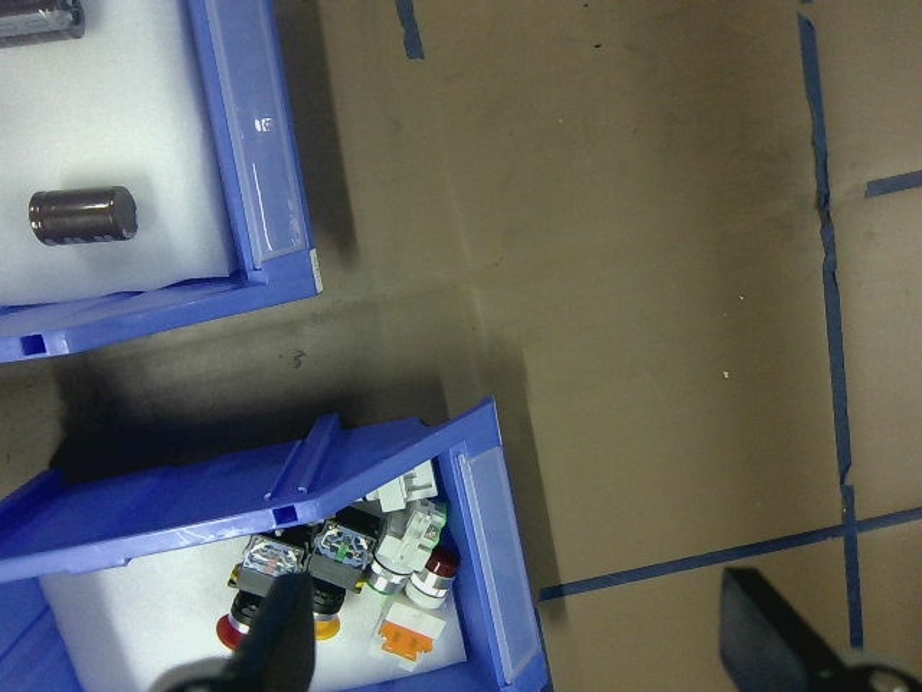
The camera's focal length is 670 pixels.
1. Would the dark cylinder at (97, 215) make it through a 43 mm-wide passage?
yep
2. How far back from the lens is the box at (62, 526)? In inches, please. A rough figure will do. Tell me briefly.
The box at (62, 526) is at a depth of 14 in.
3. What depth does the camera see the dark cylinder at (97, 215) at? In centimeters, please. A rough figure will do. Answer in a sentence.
The distance from the camera to the dark cylinder at (97, 215) is 36 cm.
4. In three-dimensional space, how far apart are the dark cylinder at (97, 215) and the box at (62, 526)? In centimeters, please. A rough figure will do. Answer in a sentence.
The real-world distance between the dark cylinder at (97, 215) and the box at (62, 526) is approximately 17 cm.
